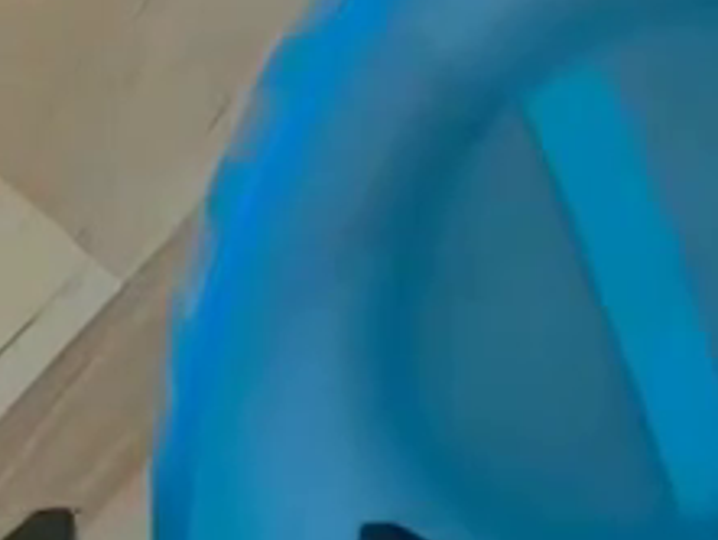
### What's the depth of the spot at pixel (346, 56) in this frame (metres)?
Maybe 0.137 metres.

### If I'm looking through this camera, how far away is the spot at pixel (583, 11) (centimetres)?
15.0 centimetres from the camera.

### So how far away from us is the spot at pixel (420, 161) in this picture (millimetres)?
That's 147 millimetres.

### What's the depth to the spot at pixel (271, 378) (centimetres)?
Close to 14.0 centimetres.

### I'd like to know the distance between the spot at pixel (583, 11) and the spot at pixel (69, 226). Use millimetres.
Approximately 73 millimetres.

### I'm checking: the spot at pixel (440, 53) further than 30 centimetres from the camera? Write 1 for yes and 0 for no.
0

